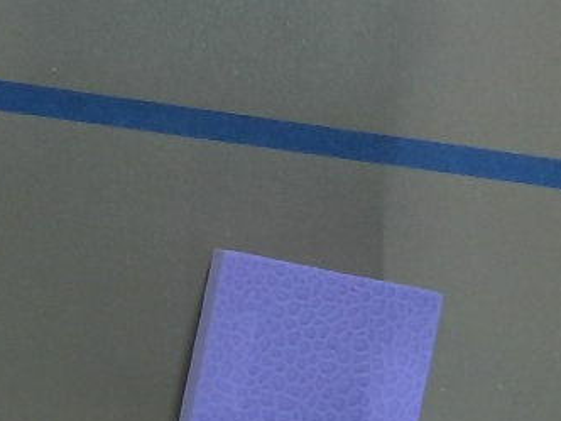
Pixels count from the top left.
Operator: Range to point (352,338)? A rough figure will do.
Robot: 208 mm
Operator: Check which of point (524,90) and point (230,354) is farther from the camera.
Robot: point (524,90)
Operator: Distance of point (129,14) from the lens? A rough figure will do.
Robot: 261 mm
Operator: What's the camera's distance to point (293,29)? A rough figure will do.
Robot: 269 mm
